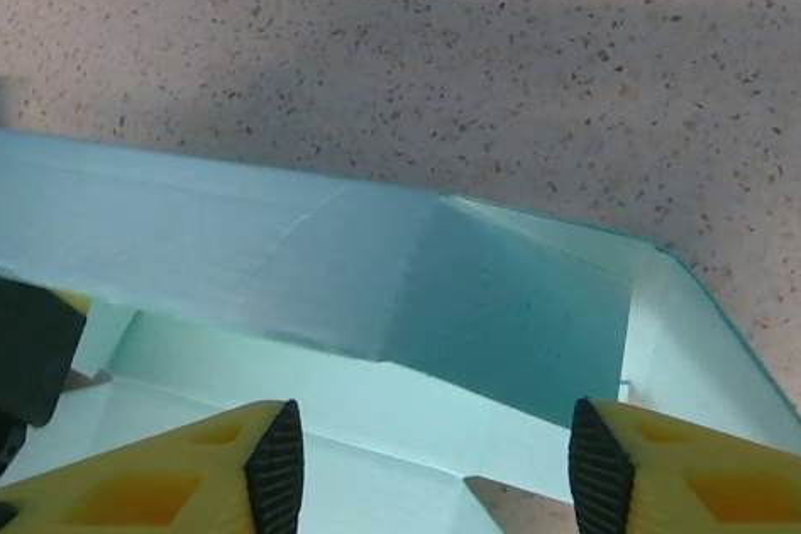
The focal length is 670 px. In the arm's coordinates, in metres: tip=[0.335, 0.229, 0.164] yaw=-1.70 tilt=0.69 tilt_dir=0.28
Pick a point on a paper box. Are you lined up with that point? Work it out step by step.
Paper box: at (437, 329)
Where the gripper would land if it went straight down: (489, 402)
Gap right in the image ≈ -0.009 m
Gap up in the image ≈ 0.013 m
Image right, in the arm's axes = (cos(yaw), sin(yaw)) = (cos(-1.70), sin(-1.70)) = (-0.129, -0.992)
Image up, in the arm's axes = (-sin(yaw), cos(yaw)) = (0.992, -0.129)
Move = gap right · image right + gap up · image up = -0.009 · (-0.129, -0.992) + 0.013 · (0.992, -0.129) = (0.014, 0.007) m
Target = tip + move = (0.335, 0.229) + (0.014, 0.007) = (0.349, 0.236) m
Length of the move = √(0.014² + 0.007²) = 0.016 m
Lined up (within 0.02 m)? 0.016 < 0.02, so yes
